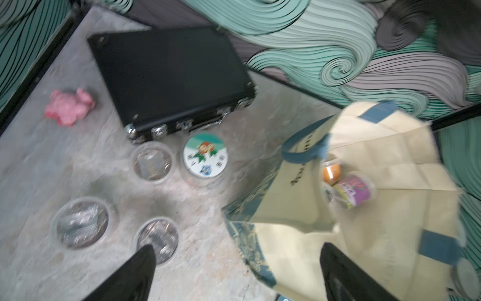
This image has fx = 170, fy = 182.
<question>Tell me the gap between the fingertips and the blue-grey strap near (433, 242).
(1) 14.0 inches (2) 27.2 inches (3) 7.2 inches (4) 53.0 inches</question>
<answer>(1) 14.0 inches</answer>
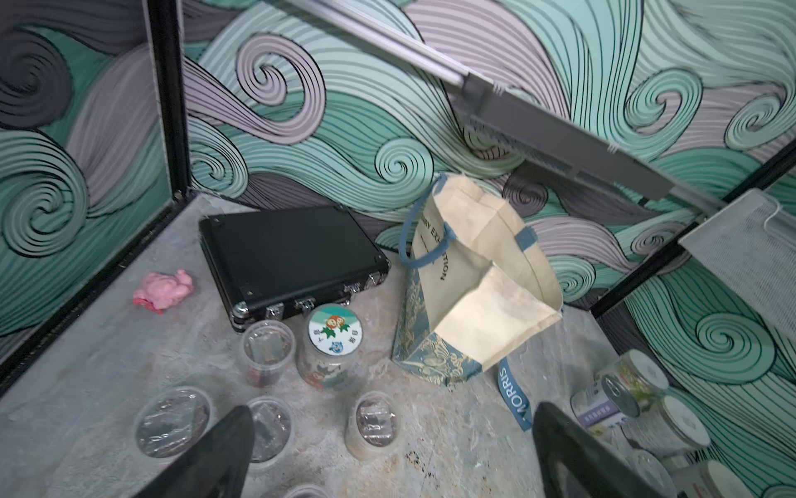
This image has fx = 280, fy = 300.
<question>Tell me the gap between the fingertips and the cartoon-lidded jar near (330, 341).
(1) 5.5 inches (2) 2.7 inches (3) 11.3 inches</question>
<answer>(3) 11.3 inches</answer>
